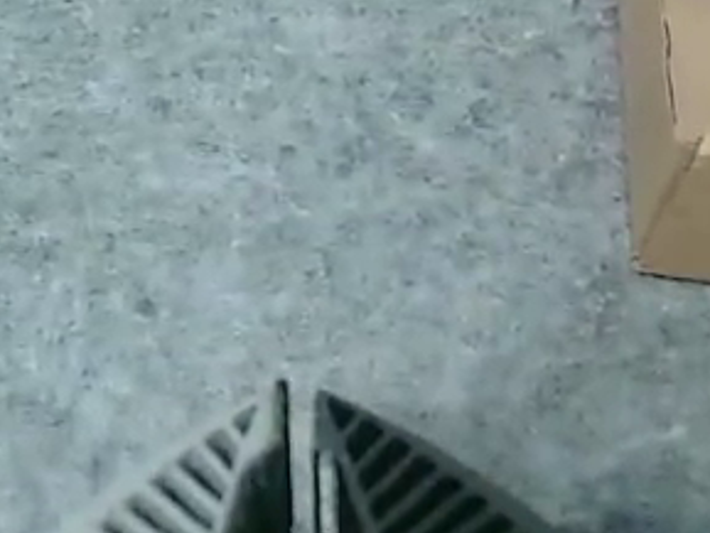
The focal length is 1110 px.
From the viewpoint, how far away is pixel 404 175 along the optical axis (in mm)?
234

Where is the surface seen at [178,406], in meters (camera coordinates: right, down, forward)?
(-0.032, 0.026, 0.205)

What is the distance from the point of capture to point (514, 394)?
210 mm

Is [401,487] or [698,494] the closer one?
[401,487]

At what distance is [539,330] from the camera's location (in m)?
0.217

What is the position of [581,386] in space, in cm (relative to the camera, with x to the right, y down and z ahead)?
(4.3, 2.3, 21.1)

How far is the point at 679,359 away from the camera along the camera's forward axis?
0.706 feet

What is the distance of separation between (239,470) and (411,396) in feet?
0.315

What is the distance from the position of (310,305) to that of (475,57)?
0.075 metres

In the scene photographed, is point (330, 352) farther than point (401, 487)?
Yes

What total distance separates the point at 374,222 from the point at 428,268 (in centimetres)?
1.5

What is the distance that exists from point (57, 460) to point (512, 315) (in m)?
0.089

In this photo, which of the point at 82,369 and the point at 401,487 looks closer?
the point at 401,487

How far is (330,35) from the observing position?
0.254 metres

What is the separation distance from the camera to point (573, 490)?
20.0cm

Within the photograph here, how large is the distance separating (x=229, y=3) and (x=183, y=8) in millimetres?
11

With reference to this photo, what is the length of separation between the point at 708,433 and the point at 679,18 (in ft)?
0.384

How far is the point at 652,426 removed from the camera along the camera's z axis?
208 mm

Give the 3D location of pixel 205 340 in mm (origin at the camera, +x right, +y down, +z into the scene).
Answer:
(-28, 14, 212)

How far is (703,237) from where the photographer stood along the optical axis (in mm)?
214

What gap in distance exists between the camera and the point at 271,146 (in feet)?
0.776
